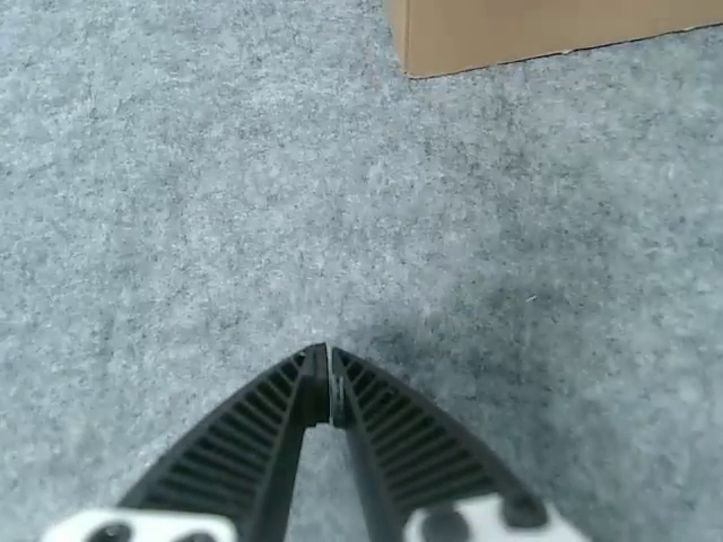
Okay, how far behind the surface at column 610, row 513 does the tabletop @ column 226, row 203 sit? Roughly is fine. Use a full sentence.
Measured from the camera, the tabletop @ column 226, row 203 sits behind the surface at column 610, row 513 by 4cm.
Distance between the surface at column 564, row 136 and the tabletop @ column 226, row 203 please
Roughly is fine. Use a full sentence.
The distance of the surface at column 564, row 136 from the tabletop @ column 226, row 203 is about 13cm.
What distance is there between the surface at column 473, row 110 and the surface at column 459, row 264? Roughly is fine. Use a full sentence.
The vector from the surface at column 473, row 110 to the surface at column 459, row 264 has a length of 7cm.
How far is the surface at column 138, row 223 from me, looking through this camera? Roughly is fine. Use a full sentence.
Looking through the camera, the surface at column 138, row 223 is about 19cm away.
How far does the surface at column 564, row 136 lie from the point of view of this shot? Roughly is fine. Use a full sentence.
From the viewpoint of this photo, the surface at column 564, row 136 is 20cm away.
